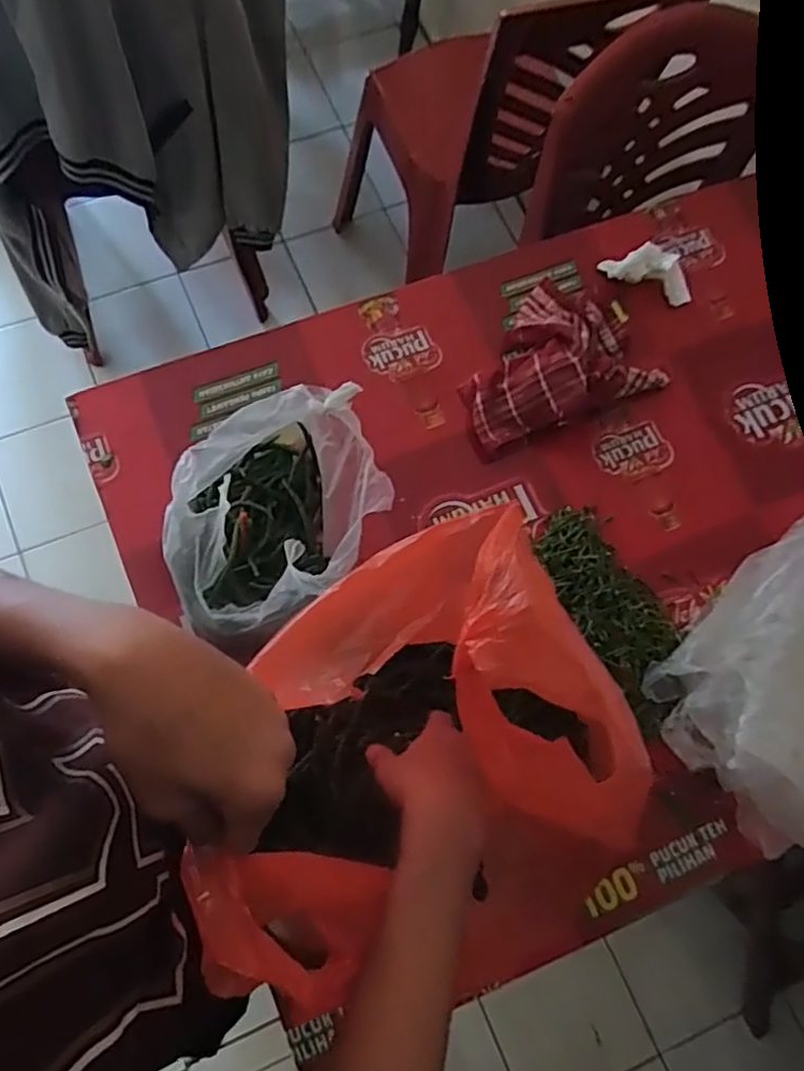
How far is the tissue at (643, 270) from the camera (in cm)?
86.9
